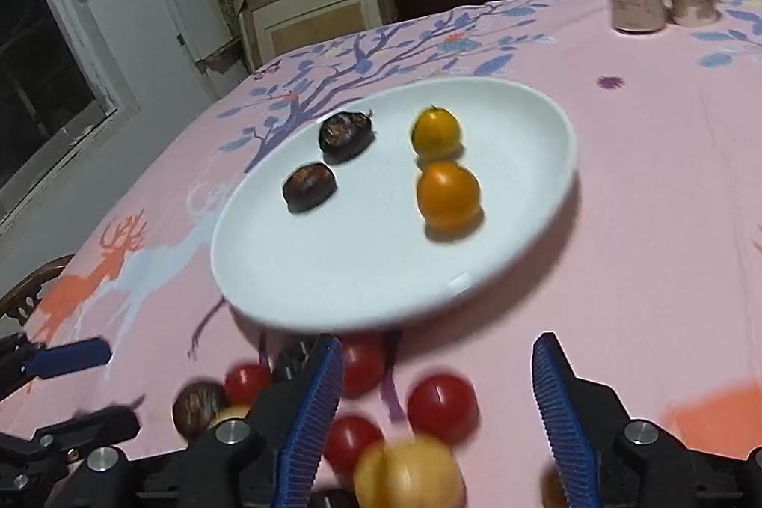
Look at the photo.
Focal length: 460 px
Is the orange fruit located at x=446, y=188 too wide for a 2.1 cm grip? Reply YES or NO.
YES

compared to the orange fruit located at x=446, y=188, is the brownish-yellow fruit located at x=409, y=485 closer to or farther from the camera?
Closer

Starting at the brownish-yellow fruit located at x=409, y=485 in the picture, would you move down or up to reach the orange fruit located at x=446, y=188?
Up

